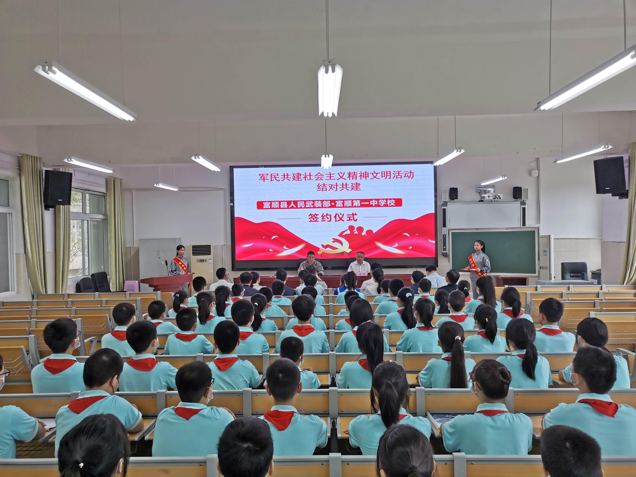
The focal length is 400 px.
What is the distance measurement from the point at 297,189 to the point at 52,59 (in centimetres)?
601

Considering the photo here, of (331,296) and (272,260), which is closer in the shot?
(331,296)

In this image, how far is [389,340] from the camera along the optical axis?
3.59m

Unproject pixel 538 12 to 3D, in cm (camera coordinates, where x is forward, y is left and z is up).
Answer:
(495, -274, 281)

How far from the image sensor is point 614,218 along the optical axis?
30.5 ft

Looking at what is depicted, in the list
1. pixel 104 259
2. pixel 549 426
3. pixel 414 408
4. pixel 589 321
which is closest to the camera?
pixel 549 426

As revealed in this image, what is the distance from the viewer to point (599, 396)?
6.18 ft

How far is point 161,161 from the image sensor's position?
8.57 m

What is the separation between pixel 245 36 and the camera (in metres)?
5.11

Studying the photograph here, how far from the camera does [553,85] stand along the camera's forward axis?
5070mm

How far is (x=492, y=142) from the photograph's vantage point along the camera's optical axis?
325 inches

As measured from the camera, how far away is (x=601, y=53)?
4.96m

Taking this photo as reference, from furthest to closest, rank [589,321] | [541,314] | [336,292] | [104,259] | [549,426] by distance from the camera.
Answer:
[104,259] → [336,292] → [541,314] → [589,321] → [549,426]

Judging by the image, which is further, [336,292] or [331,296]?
[336,292]

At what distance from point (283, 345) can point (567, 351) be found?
2374mm

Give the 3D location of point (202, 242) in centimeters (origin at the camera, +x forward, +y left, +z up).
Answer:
(1080, 312, -10)

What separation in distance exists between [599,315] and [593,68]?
3.13m

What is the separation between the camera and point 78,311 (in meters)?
4.84

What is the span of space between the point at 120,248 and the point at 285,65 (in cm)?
748

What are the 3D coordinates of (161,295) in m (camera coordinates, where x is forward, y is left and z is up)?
(6.25, 2.45, -0.89)

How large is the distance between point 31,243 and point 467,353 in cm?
803

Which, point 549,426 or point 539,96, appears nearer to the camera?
point 549,426

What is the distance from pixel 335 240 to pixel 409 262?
2005mm
